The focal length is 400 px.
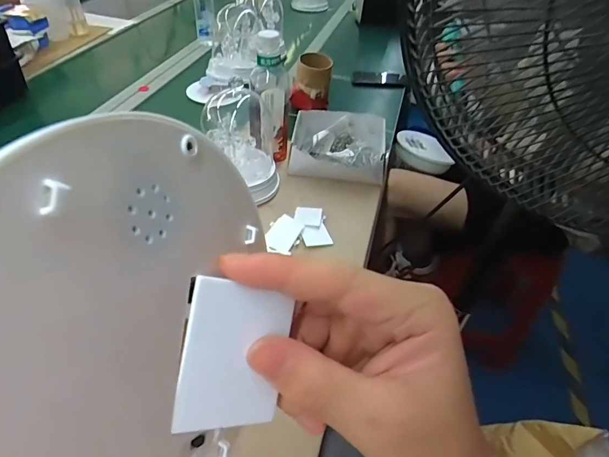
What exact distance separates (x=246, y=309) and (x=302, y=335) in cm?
4.1

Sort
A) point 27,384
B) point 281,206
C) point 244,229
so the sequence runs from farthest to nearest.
point 281,206 > point 244,229 > point 27,384

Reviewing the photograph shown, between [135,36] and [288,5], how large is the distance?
87.2cm

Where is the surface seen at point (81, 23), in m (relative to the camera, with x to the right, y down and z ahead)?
(-0.787, -0.723, 1.349)

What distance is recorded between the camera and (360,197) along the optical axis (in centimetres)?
74.9

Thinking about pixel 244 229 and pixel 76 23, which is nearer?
pixel 244 229

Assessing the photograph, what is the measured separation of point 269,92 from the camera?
737 millimetres

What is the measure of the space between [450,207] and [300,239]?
19.47 inches

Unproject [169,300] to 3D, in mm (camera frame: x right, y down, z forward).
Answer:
(-46, 24, 131)

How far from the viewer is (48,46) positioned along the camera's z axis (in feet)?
4.137

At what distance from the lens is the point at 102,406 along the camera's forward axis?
0.110 meters

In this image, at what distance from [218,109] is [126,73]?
1787 mm

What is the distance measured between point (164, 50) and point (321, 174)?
182.0 cm

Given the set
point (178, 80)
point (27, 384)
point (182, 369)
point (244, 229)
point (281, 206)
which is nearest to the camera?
point (27, 384)

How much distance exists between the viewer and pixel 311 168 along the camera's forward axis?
2.572 ft

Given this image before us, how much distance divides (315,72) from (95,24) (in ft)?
3.245

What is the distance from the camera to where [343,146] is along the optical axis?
86.5 centimetres

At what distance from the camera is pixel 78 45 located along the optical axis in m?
1.332

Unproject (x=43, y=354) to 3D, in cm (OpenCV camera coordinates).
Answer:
(-6.4, 3.1, 9.4)

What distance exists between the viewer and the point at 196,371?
14.1 cm

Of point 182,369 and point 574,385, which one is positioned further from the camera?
point 574,385

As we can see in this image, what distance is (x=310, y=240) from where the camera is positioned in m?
0.667

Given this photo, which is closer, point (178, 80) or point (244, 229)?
point (244, 229)
